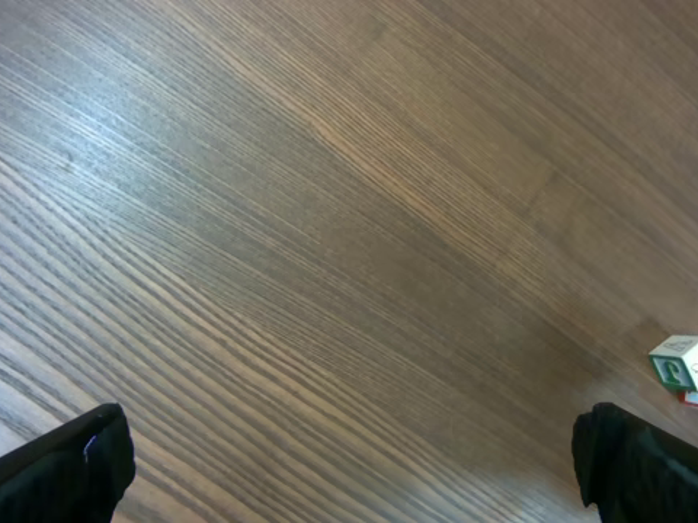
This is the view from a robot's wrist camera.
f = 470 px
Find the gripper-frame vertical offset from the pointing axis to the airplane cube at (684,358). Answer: 14.1 cm down
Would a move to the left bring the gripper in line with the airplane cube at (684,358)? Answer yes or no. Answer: no
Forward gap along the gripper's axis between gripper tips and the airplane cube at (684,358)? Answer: about 20.7 cm
